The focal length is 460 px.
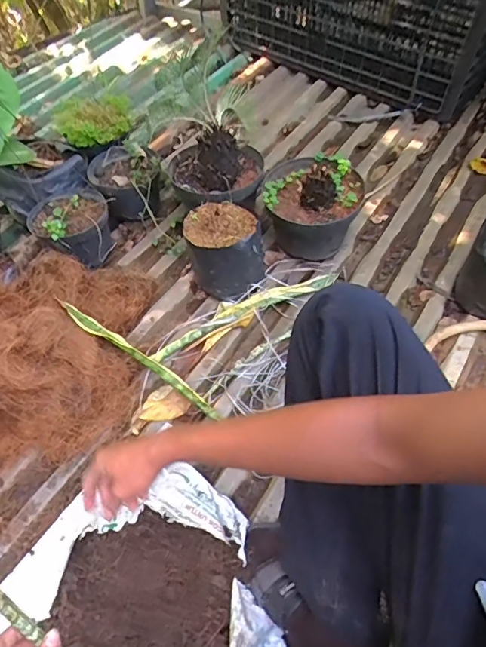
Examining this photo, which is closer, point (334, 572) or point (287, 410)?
point (287, 410)

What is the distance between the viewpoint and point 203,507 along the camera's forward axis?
0.700m

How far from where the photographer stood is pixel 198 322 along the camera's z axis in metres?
0.970

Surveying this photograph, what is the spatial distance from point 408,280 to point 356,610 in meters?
0.701

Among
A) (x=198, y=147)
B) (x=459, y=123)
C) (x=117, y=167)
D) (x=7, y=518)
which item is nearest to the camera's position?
(x=7, y=518)

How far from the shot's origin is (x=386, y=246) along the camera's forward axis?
3.586ft

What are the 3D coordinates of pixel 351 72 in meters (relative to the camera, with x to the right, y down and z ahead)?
(0.374, -0.868, 1.598)

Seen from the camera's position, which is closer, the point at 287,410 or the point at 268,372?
the point at 287,410

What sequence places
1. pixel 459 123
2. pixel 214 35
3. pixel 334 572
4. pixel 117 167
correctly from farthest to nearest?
pixel 214 35 > pixel 459 123 > pixel 117 167 > pixel 334 572

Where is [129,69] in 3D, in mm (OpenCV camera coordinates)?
(-410, -918, 1674)

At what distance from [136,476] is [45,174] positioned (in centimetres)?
84.9

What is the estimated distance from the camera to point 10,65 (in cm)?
166.5

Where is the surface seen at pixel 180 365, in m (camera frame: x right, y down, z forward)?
(-0.125, 0.084, 0.928)

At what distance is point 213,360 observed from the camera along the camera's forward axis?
0.899 meters

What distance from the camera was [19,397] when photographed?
794mm

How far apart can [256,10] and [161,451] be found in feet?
5.592

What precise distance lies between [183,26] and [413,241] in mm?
1489

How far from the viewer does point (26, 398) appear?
796mm

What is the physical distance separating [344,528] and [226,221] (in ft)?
2.046

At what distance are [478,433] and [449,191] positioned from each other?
1.052 m

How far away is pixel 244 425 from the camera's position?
469 millimetres

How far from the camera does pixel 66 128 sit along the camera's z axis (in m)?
1.139

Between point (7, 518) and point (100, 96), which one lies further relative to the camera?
point (100, 96)
